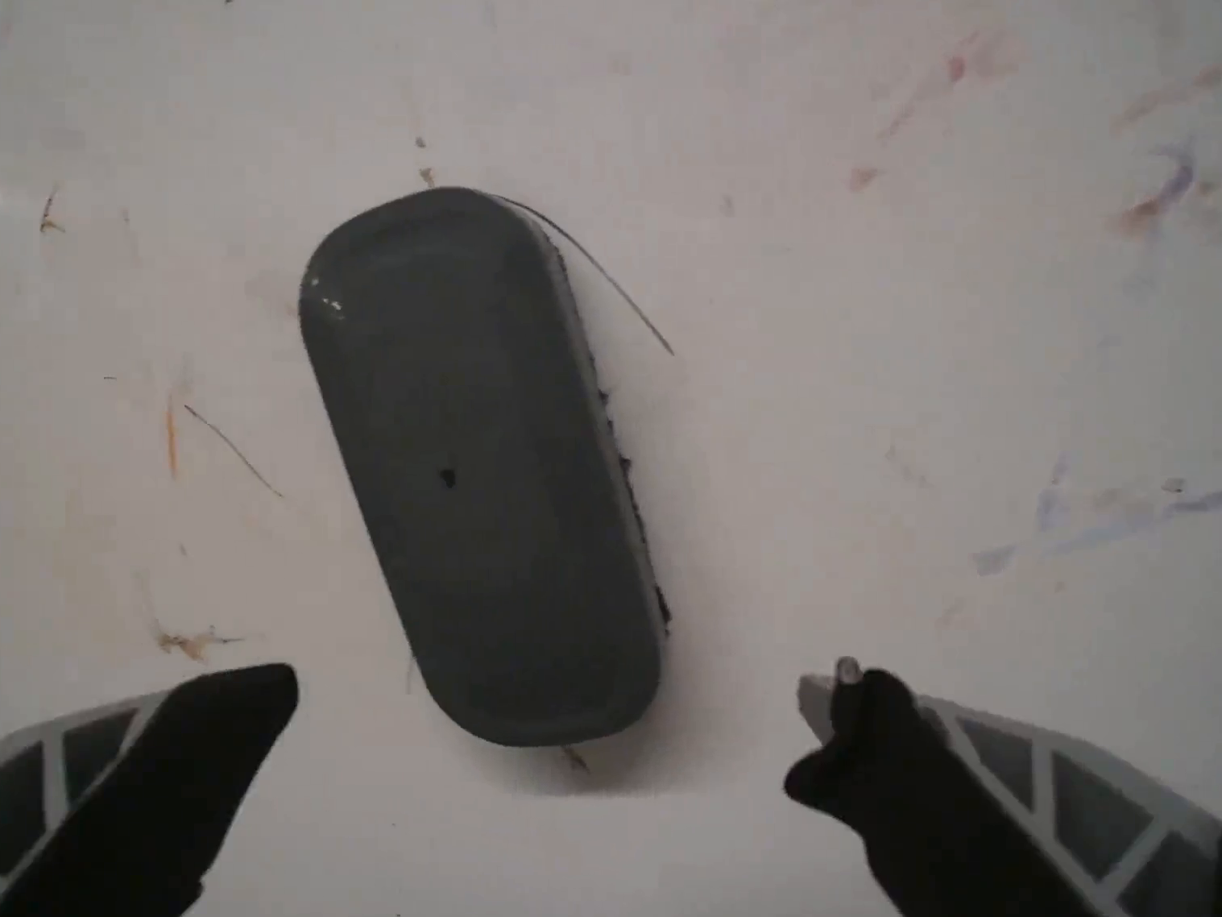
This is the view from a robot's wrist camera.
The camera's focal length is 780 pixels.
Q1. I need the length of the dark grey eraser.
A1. around 0.125 m

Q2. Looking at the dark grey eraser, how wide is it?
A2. around 0.059 m

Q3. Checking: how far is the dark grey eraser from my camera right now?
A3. around 0.159 m

